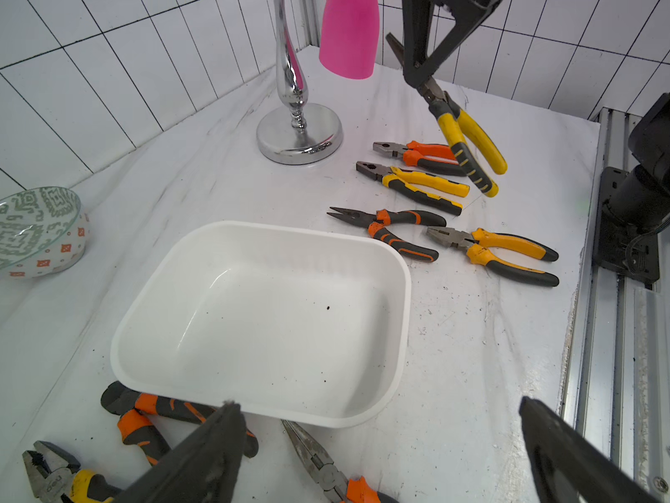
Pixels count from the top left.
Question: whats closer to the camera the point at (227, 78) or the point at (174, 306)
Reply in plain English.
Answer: The point at (174, 306) is closer to the camera.

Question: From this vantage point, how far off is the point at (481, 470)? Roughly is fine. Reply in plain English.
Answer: Somewhere near 0.22 m.

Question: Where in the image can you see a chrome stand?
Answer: (300, 130)

